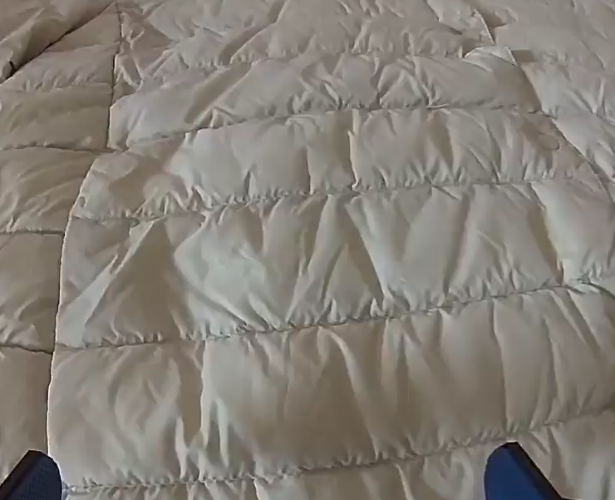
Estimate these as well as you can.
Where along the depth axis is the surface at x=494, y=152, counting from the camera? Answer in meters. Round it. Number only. 0.19
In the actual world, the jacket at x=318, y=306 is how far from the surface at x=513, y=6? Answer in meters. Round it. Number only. 0.25
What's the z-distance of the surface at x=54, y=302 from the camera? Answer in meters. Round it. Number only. 0.16
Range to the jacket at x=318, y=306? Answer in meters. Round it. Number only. 0.16
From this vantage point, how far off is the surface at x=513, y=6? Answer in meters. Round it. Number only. 0.29
